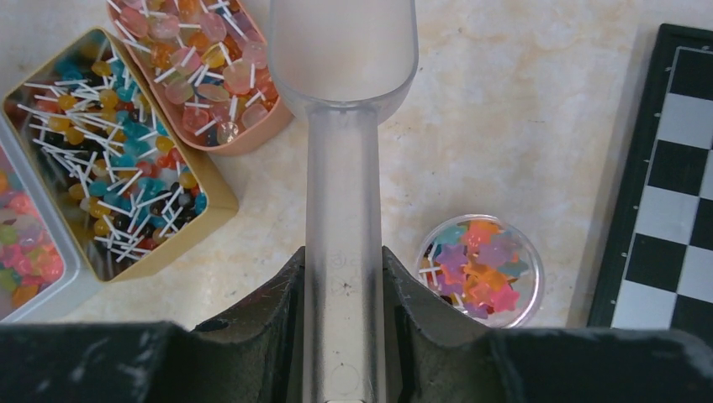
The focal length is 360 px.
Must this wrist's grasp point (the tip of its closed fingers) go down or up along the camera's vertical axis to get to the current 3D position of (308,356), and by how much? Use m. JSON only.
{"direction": "down", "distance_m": 0.024}

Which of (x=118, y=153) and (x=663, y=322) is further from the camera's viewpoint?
(x=118, y=153)

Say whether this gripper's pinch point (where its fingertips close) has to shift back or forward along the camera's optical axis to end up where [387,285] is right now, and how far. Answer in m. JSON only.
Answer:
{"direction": "back", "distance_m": 0.043}

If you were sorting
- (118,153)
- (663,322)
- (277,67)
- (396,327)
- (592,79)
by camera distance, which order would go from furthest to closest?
(118,153), (592,79), (663,322), (277,67), (396,327)

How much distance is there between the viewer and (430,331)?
70mm

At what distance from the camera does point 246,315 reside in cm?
8.1

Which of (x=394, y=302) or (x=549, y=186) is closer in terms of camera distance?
(x=394, y=302)

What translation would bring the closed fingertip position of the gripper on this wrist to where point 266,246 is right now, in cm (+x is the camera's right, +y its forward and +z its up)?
(-7.5, 17.1, -1.7)

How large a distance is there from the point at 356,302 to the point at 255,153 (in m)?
0.249

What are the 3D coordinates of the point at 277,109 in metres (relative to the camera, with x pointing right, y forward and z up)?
(-0.062, 0.285, 0.074)

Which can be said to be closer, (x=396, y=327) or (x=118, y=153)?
(x=396, y=327)

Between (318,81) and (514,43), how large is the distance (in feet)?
0.811

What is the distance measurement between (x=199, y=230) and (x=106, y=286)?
0.125 m

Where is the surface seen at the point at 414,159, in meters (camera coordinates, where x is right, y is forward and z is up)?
(0.048, 0.309, 0.038)

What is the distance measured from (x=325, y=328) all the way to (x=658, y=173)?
0.287 m

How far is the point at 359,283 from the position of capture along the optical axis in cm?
10.9

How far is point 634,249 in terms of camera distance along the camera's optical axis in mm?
263

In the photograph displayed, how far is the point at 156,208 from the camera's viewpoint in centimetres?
31.0

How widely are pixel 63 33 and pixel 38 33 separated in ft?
0.093

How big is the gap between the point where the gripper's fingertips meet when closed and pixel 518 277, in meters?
0.155

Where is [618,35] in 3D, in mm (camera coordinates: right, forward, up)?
(215, 295, 138)

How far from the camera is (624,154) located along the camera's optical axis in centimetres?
28.8

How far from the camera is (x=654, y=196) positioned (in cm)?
26.4

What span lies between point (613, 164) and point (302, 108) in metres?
0.274

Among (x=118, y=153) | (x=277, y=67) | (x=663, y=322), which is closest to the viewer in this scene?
(x=277, y=67)

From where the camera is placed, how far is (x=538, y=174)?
295 mm

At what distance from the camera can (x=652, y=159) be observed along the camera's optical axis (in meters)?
0.266
